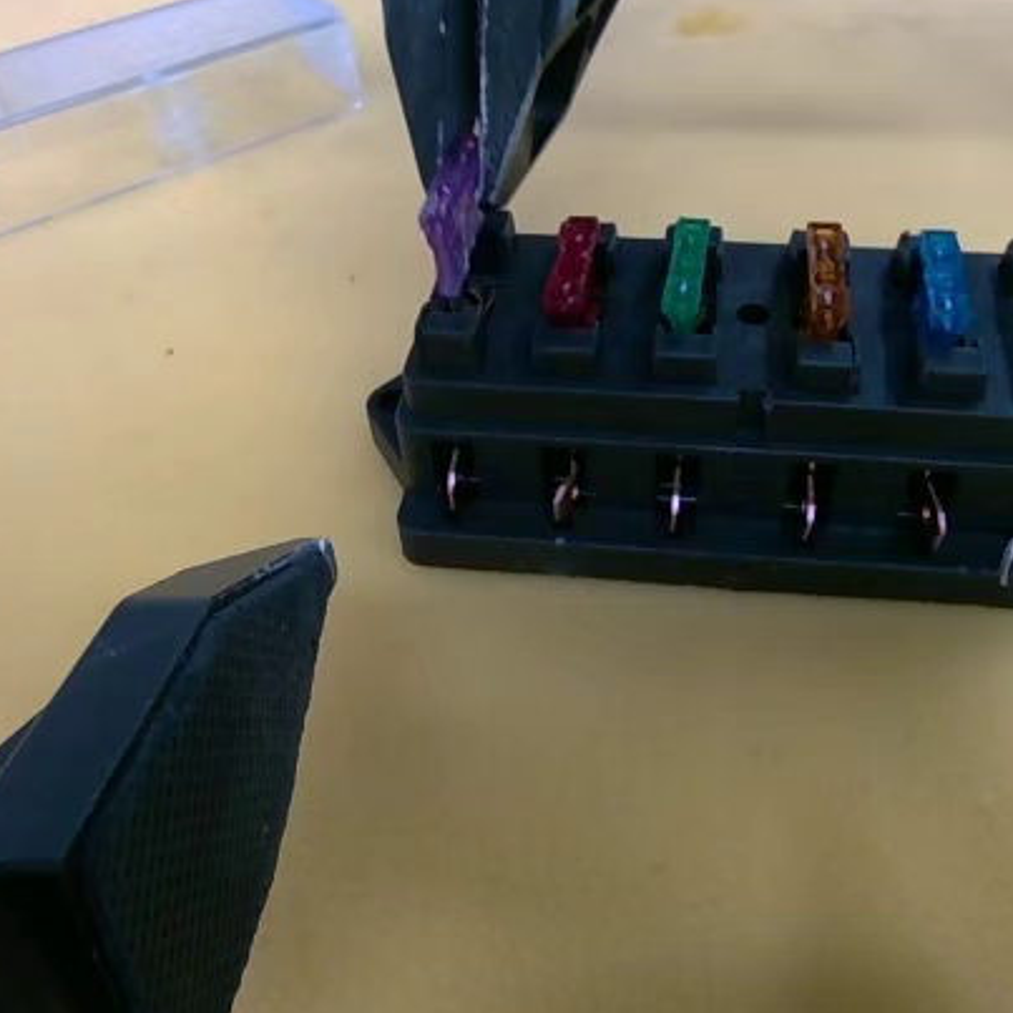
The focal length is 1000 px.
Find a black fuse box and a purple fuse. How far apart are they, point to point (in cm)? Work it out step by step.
Black fuse box: at (752, 433), depth ≈ 13.0 cm
Purple fuse: at (453, 214), depth ≈ 12.9 cm
Difference across the image ≈ 4.8 cm
Depth difference = 13.0 - 12.9 = 0.1 cm
Straight-line distance = √(difference across the image² + depth difference²) = √(4.8² + 0.1²) = 4.8 cm
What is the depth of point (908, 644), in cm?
13.3
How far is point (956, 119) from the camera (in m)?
0.221
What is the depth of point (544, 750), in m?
0.123
